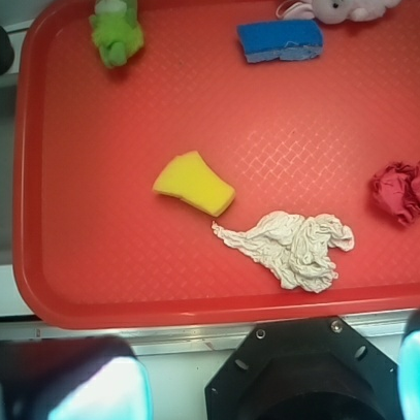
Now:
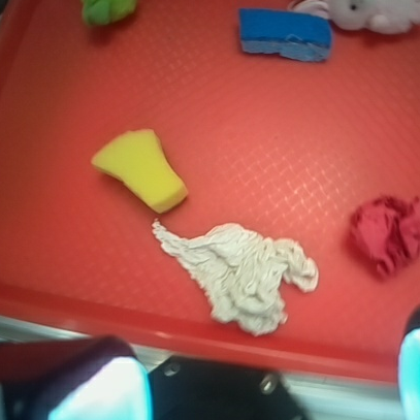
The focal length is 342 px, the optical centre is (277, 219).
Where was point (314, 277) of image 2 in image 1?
[351, 238]
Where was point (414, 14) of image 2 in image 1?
[387, 1]
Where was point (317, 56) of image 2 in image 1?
[312, 54]
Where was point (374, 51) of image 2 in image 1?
[357, 37]
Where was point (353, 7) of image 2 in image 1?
[335, 6]
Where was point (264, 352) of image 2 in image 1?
[327, 303]
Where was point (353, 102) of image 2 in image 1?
[350, 87]
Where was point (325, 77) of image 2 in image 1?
[322, 70]
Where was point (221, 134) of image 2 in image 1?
[247, 139]
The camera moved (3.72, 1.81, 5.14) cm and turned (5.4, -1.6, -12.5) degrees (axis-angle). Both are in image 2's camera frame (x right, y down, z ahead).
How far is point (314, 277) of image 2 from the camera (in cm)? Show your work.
Match in image 1: (351, 238)
Lens distortion: small
With the camera's turn undone = (351, 238) rotated by (-5.4, 1.6, 12.5) degrees = (352, 288)
Disparity in x = 352 - 314 = 38 px
Pixels from centre = 352 - 277 = 75 px
Depth = (focal length * move right - pixels from centre * move ahead) / disparity = (342 * 3.72 - 75 * 5.14) / 38 = (1272.24 - 385.5) / 38 = 886.74 / 38 = 23.3 cm
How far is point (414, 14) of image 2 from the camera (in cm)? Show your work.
Match in image 1: (387, 1)
Lens distortion: too large to triangulate
Depth: about 26.3 cm
